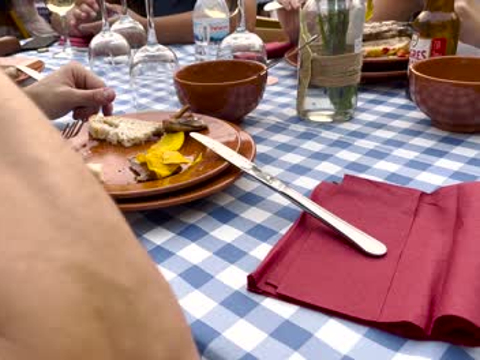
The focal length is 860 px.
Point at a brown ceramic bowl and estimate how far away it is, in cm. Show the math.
Location: (221, 87)
Opposite edges: (176, 89), (263, 86)
Size in pixels = sqrt((263 - 176)^2 + (89 - 86)^2) = 87 px
Physical size: about 14.2 cm
Depth = focal length * physical size / size in pixels = 860 * 14.2 / 87 = 140.4 cm
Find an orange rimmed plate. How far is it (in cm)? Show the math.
Location: (156, 187)
Opposite edges: (86, 162), (237, 149)
Size in pixels = sqrt((237 - 86)^2 + (162 - 149)^2) = 152 px
Physical size: about 21.4 cm
Depth = focal length * physical size / size in pixels = 860 * 21.4 / 152 = 121.1 cm
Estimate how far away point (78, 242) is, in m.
0.81
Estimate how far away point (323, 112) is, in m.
1.41
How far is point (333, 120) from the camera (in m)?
1.40
